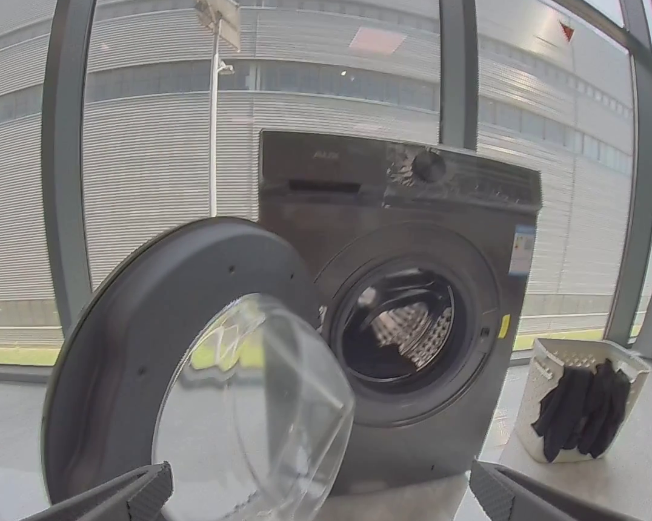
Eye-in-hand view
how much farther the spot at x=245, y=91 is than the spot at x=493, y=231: 452mm
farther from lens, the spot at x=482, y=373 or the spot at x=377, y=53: the spot at x=377, y=53
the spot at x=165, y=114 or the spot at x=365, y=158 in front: the spot at x=365, y=158
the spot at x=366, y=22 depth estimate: 1078mm
